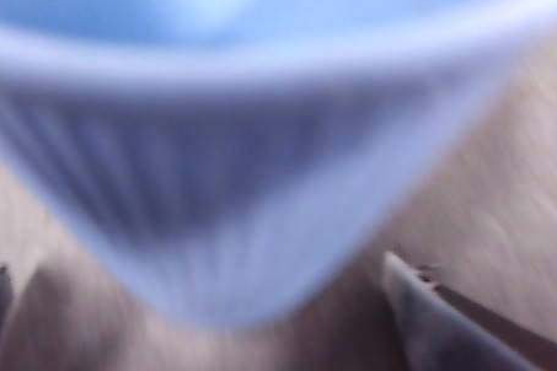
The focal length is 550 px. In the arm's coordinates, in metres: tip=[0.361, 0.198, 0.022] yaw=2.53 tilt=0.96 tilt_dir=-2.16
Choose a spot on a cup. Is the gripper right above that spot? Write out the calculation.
Cup: pixel (196, 151)
Spot straight below the gripper: (209, 305)
Gap right in the image ≈ -0.002 m
Gap up in the image ≈ -0.008 m, after correcting for the viewing angle (in raw pixels, the point is above the landing spot)
Image right, in the arm's axes = (cos(yaw), sin(yaw)) = (cos(2.53), sin(2.53)) = (-0.819, 0.574)
Image up, in the arm's axes = (-sin(yaw), cos(yaw)) = (-0.574, -0.819)
Move = gap right × image right + gap up × image up = -0.002 × (-0.819, 0.574) + (-0.008) × (-0.574, -0.819) = (0.006, 0.005) m
New position = tip + move = (0.361, 0.198) + (0.006, 0.005) = (0.367, 0.203) m
Distance to move = √(0.006² + 0.005²) = 0.008 m
Lined up (within 0.02 m)? 0.008 < 0.02, so yes
